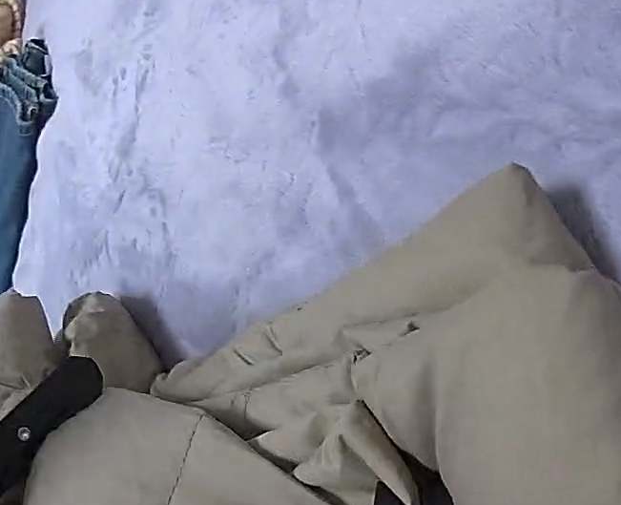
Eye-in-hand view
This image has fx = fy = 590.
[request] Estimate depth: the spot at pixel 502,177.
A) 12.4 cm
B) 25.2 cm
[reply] A
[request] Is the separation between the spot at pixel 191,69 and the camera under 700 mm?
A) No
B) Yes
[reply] B
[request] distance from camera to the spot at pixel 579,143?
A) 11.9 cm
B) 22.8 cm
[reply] A
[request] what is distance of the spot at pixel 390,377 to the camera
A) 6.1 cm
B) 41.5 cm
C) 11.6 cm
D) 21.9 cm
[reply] C
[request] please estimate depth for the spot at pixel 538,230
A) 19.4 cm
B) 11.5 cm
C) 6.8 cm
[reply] B
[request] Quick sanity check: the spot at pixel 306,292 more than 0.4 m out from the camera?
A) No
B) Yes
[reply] A
